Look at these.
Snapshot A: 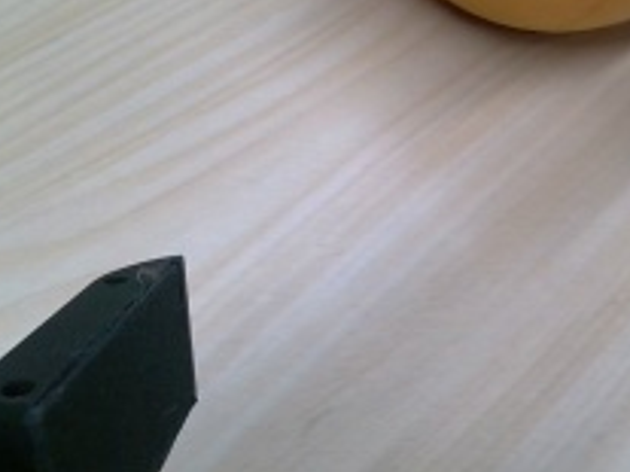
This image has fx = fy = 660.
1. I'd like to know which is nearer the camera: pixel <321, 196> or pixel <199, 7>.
pixel <321, 196>
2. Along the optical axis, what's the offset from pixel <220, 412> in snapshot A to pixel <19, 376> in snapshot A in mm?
approximately -79 millimeters
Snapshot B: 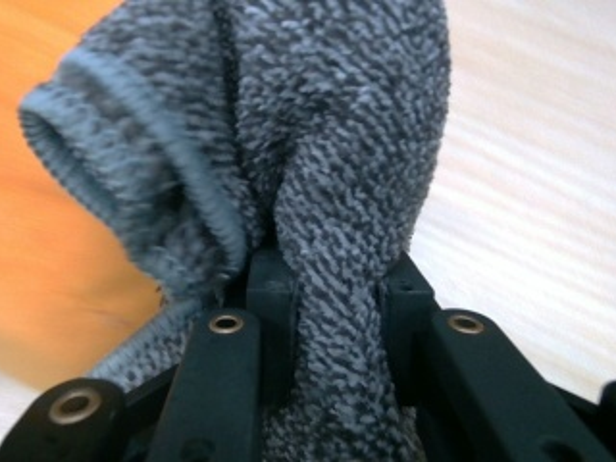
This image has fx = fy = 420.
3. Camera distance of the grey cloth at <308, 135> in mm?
approximately 78 millimeters
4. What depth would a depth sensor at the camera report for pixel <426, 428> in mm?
approximately 73 millimeters
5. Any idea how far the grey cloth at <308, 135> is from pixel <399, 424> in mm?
approximately 54 millimeters
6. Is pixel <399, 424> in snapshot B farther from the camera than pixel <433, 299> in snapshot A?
no
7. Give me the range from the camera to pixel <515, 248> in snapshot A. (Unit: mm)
approximately 171 millimeters
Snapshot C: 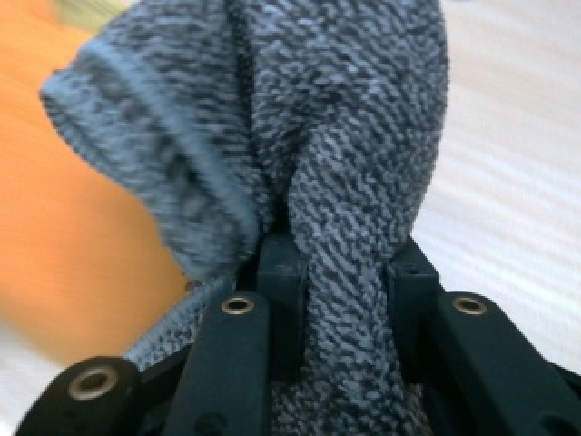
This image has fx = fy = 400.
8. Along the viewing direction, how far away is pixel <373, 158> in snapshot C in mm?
approximately 77 millimeters
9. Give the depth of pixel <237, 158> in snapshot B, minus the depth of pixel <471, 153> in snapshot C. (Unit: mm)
-138 millimeters
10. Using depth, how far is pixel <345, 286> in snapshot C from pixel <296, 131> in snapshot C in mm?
approximately 32 millimeters
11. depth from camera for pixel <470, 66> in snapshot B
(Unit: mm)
approximately 250 millimeters
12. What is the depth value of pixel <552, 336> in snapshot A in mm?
approximately 157 millimeters
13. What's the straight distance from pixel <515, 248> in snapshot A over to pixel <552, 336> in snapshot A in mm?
approximately 26 millimeters
